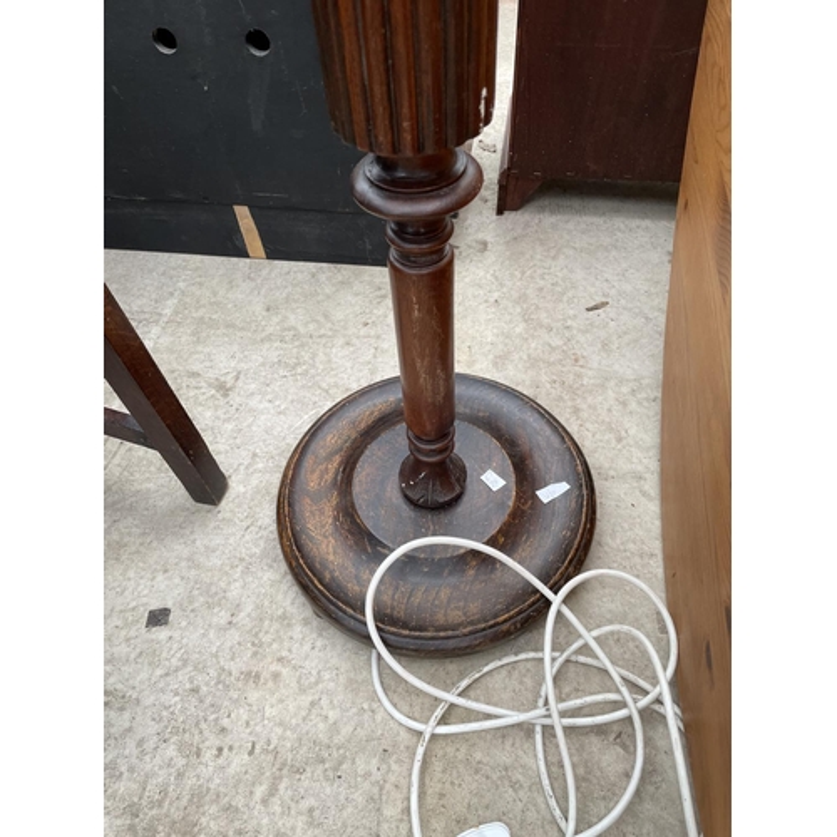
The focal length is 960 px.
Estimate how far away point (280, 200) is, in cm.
127.0
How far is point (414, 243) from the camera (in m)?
0.730
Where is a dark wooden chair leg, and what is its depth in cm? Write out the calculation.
Location: (154, 409)
Opposite edges: (104, 288), (211, 504)
Span in pixels = sqrt((211 - 104)^2 + (504 - 288)^2) = 241 px
Real span: about 24.0 cm
Depth = focal length * real span / span in pixels = 960 * 24.0 / 241 = 95.6 cm
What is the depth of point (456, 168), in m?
0.702
